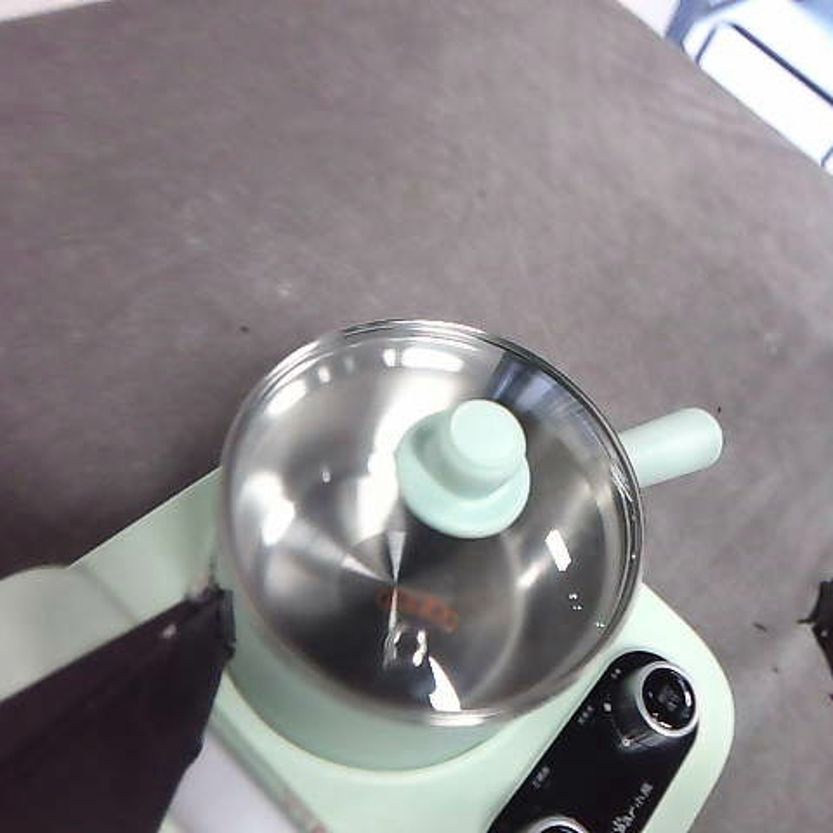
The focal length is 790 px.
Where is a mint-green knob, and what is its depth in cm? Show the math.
Position in the image: (464, 467)
Edges: (453, 408), (475, 538)
Span in the image = sqrt((475 - 453)^2 + (538 - 408)^2) = 132 px
Actual span: about 4.5 cm
Depth = focal length * actual span / span in the image = 790 * 4.5 / 132 = 26.9 cm
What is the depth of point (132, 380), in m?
0.428
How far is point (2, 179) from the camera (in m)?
0.468
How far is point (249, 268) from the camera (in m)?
0.494
